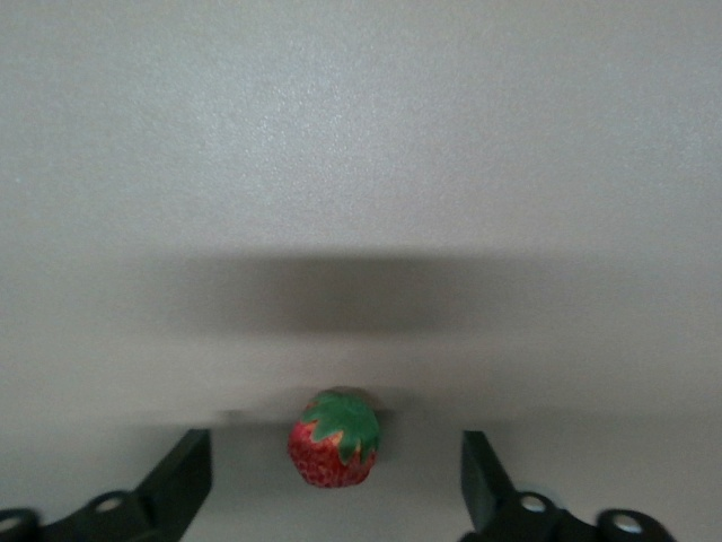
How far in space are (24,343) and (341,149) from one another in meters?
0.133

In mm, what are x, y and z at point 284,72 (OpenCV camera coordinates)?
(-27, -68, 146)

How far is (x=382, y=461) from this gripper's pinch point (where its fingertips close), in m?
0.021

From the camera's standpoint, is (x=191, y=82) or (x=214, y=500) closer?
(x=191, y=82)

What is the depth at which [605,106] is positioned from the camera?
0.501 feet

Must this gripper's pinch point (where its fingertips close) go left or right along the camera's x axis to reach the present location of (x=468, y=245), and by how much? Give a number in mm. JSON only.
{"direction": "right", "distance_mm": 48}

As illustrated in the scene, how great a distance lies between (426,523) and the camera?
0.174 metres

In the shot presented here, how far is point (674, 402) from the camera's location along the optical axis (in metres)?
0.172

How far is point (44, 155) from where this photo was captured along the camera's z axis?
146mm

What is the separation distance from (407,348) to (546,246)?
6.3 centimetres

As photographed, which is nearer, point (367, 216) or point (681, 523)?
point (367, 216)

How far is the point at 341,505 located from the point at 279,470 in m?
0.029

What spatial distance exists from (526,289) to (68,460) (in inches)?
7.21

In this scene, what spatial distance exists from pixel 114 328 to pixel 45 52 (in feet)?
0.307

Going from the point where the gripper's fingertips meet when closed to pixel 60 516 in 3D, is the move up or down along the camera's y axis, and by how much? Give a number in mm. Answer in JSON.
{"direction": "down", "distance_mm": 30}

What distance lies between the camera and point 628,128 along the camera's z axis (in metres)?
0.154

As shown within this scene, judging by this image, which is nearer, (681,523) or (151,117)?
(151,117)

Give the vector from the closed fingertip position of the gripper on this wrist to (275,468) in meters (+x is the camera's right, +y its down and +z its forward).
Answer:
(-0.024, 0.012, 0.003)

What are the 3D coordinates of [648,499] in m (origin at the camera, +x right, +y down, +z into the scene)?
(0.116, 0.092, 0.178)

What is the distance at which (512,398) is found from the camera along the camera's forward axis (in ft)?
0.551

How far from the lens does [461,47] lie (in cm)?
14.7

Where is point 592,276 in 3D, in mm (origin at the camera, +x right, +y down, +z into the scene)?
(85, 0, 162)

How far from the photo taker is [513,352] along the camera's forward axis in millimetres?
165

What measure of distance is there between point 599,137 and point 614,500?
14.4 cm

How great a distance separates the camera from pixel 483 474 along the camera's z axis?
0.396ft
